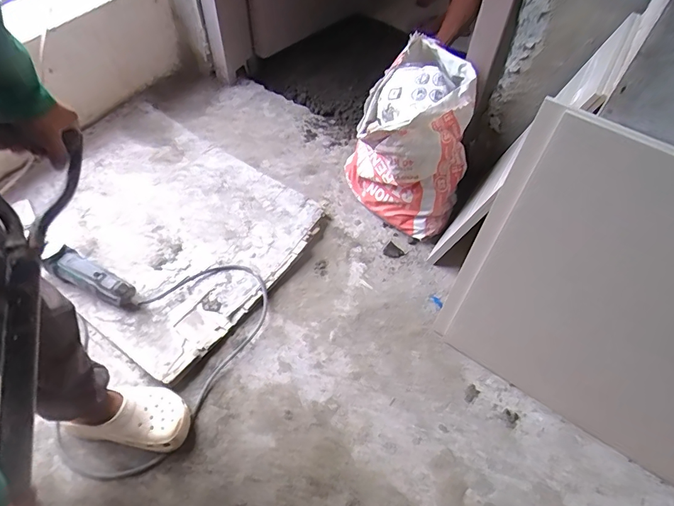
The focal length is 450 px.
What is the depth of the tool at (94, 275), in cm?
103.3
